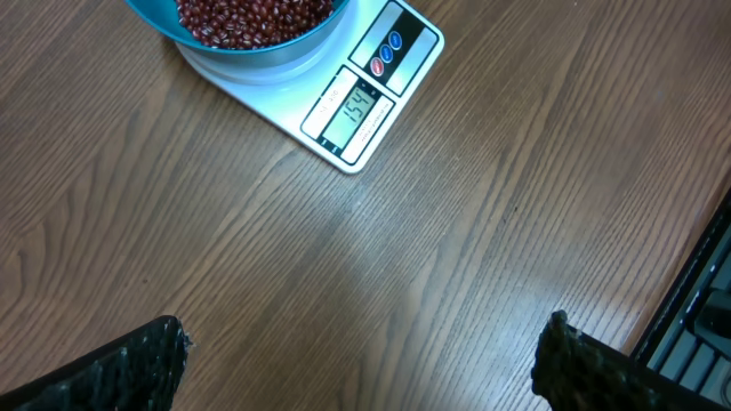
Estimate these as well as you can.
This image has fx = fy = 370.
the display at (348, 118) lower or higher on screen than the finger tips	higher
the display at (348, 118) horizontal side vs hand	left
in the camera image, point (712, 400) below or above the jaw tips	below
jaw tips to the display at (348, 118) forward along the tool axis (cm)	24.2
